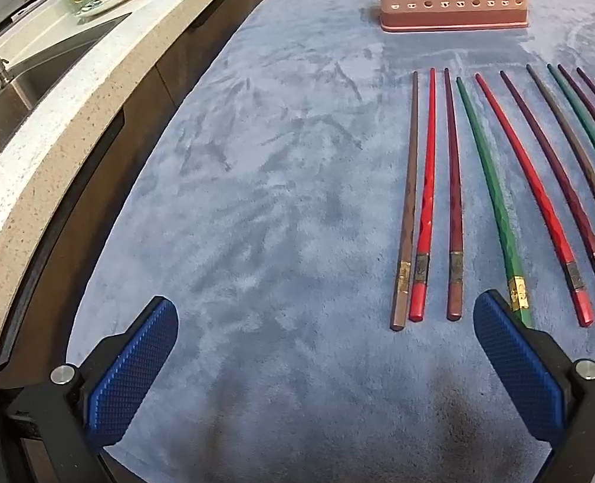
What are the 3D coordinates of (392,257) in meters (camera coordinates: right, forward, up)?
(0.055, 0.208, -0.010)

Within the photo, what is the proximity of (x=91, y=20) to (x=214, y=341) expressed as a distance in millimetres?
683

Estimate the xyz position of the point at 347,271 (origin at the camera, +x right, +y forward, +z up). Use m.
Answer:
(0.029, 0.210, -0.018)

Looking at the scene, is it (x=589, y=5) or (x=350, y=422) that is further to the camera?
(x=589, y=5)

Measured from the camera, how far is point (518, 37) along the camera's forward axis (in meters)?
0.297

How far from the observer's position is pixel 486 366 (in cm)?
15.9

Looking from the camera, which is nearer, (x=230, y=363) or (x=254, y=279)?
(x=230, y=363)

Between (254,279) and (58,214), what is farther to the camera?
(58,214)

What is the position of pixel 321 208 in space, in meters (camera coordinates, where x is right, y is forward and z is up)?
(0.016, 0.240, 0.022)

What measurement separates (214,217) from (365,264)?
0.115 m

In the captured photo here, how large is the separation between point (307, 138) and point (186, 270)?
139 millimetres

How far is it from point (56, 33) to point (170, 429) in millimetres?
832

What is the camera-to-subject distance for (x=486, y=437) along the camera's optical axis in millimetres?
139

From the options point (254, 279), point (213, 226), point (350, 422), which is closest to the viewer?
point (350, 422)

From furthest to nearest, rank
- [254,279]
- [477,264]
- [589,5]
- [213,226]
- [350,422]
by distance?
[589,5]
[213,226]
[254,279]
[477,264]
[350,422]

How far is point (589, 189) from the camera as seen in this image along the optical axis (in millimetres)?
188

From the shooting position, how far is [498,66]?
277mm

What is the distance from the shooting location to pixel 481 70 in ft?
0.915

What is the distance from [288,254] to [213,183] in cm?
9.6

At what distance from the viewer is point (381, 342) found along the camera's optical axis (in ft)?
0.597

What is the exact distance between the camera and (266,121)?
0.308 meters

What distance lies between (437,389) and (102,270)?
249mm

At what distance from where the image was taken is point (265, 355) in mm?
194
